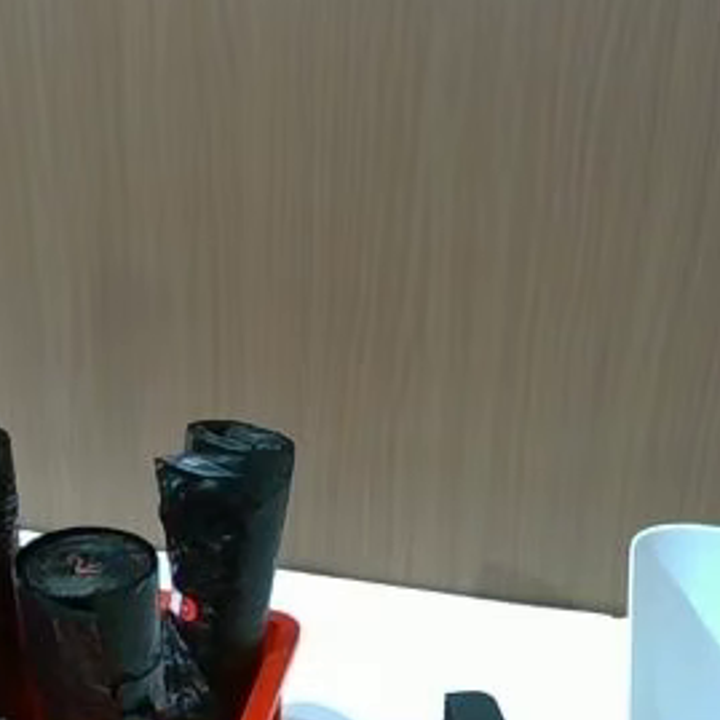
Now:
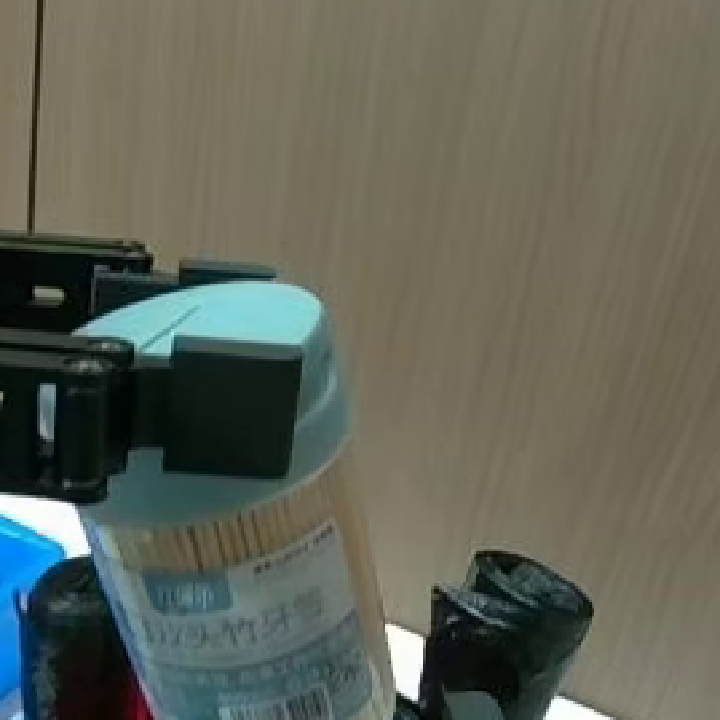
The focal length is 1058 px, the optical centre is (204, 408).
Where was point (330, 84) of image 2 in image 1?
[1, 62]
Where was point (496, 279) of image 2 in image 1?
[185, 210]
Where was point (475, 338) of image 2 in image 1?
[179, 268]
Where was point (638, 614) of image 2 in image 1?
[373, 483]
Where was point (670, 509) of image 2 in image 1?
[376, 381]
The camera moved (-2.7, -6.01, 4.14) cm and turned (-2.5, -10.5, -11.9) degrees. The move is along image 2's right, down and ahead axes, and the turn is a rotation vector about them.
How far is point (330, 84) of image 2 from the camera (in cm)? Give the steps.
In image 1: (1, 62)
Lens distortion: small
With the camera's turn undone = (1, 62) rotated by (2.5, 10.5, 11.9) degrees = (275, 0)
Shift in y = 0 - 84 = -84 px
Pixels from centre = 0 - 408 = -408 px
Depth = (focal length * move down - pixels from centre * move ahead) / shift = (1058 * (-6.01) - (-408) * 4.14) / (-84) = (-6358.58 - (-1689.12)) / (-84) = -4669.46 / (-84) = 55.6 cm
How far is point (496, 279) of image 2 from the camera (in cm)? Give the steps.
In image 1: (185, 210)
Lens distortion: small
With the camera's turn undone = (185, 210) rotated by (2.5, 10.5, 11.9) degrees = (427, 179)
Shift in y = 179 - 279 = -100 px
Pixels from centre = 179 - 408 = -229 px
Depth = (focal length * move down - pixels from centre * move ahead) / shift = (1058 * (-6.01) - (-229) * 4.14) / (-100) = (-6358.58 - (-948.06)) / (-100) = -5410.52 / (-100) = 54.1 cm
